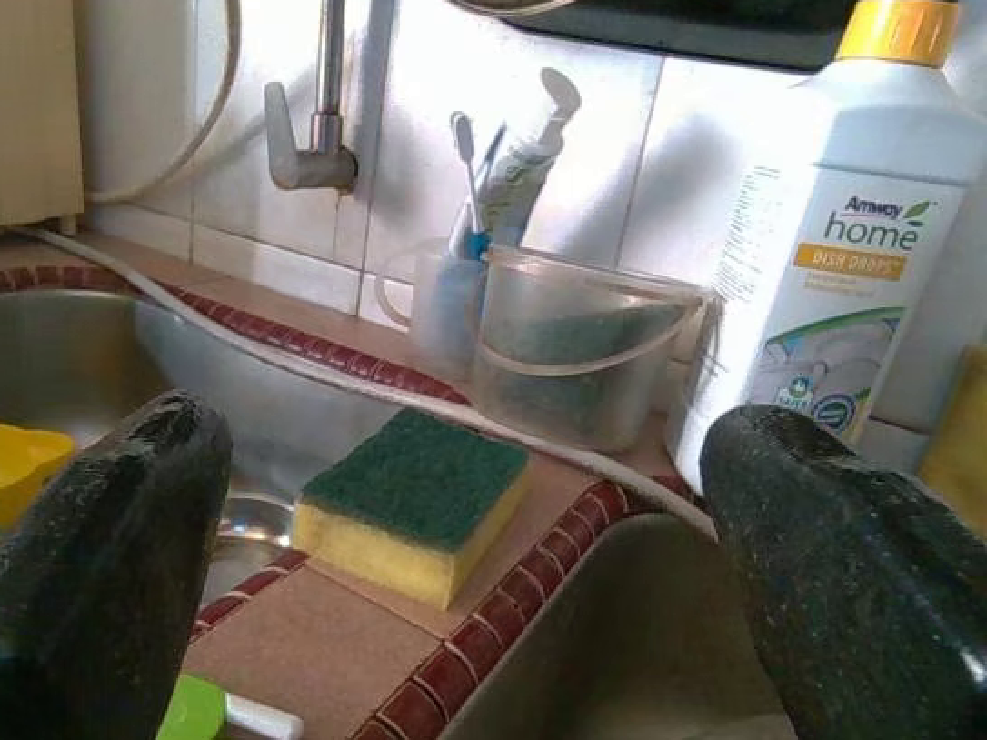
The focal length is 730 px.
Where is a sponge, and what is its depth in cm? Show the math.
Location: (411, 510)
Edges: (328, 470), (497, 535)
Size in the image = √((497 − 328)² + (535 − 470)²) = 181 px
Real size ≈ 7.1 cm
Distance = focal length × real size ÷ size in the image = 730 × 7.1 ÷ 181 = 28.6 cm
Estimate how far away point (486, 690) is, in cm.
24.3
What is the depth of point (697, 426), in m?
0.359
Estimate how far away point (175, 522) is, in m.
0.077
